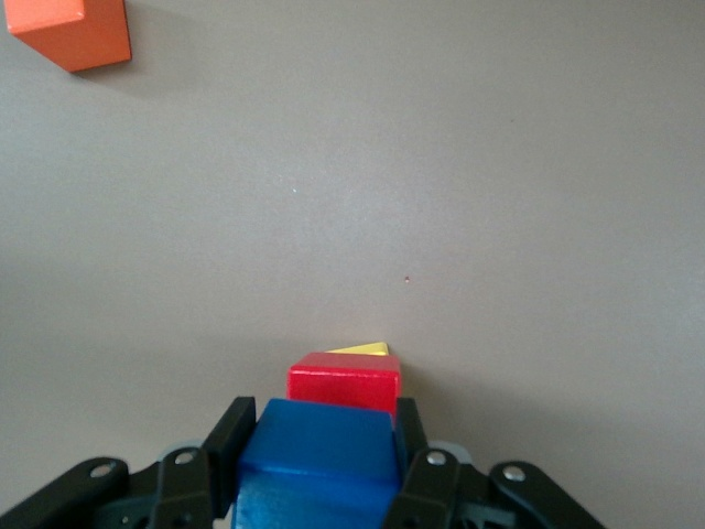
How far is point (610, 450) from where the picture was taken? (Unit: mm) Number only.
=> 266
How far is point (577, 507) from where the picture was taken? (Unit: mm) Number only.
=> 95
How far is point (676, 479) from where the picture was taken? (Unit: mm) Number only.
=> 263
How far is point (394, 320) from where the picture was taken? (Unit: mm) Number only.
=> 279
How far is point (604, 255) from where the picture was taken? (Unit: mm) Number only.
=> 271
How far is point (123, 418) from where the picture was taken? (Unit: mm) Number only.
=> 290
